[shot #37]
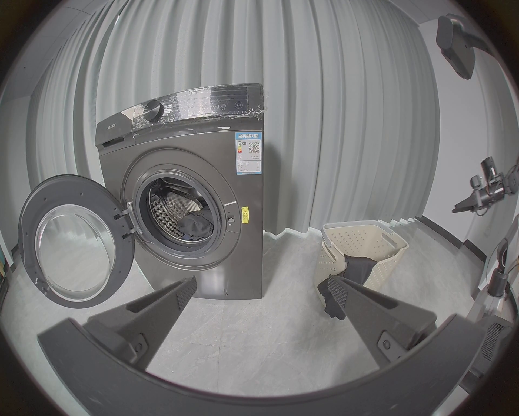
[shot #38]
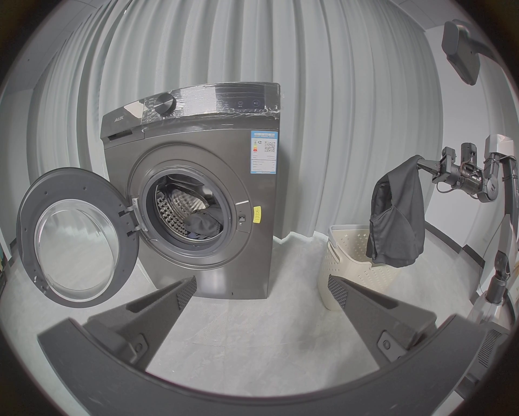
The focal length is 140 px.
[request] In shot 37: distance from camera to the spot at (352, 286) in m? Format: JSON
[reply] {"answer_m": 0.070}
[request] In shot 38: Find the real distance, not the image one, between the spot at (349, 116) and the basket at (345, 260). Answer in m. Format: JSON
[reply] {"answer_m": 0.916}
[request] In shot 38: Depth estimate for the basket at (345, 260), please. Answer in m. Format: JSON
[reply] {"answer_m": 0.444}
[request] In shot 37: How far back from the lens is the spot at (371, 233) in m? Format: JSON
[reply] {"answer_m": 0.636}
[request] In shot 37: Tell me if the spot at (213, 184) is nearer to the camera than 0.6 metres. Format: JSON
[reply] {"answer": true}
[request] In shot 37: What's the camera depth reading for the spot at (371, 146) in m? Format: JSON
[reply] {"answer_m": 0.892}
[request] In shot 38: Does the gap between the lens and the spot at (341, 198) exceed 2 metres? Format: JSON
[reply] {"answer": false}
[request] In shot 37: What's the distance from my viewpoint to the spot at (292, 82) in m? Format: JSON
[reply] {"answer_m": 0.702}
